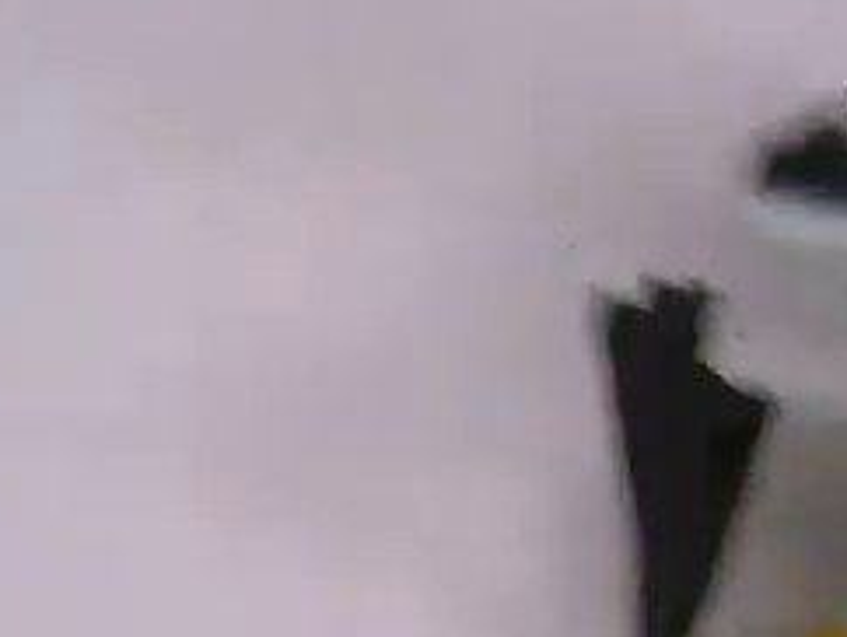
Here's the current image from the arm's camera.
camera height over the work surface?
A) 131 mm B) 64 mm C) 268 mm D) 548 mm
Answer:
C) 268 mm
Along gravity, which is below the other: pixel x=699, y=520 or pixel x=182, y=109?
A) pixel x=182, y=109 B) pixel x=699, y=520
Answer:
A) pixel x=182, y=109
